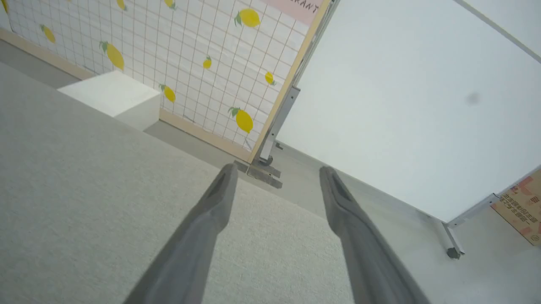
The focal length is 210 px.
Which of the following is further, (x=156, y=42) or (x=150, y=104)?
(x=150, y=104)

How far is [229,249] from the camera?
30.5cm

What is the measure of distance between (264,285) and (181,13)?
2.681 ft

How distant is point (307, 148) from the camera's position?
1.08 meters

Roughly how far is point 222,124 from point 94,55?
60.7 cm

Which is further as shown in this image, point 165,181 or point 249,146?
point 249,146

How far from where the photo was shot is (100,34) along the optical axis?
2.596 ft

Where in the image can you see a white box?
(110, 95)

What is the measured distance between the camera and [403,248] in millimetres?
1005

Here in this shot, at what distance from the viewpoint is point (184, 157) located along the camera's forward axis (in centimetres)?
40.6

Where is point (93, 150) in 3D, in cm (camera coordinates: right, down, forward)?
(-28.7, -0.2, 32.9)

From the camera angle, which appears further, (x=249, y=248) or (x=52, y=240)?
(x=249, y=248)

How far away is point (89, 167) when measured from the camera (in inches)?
12.00

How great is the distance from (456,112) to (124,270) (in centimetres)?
113.9

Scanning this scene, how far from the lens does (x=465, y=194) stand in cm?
102.4

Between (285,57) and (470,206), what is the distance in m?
1.21

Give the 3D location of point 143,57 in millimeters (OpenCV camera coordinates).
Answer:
(-501, -370, 807)

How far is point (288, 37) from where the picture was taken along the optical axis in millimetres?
662
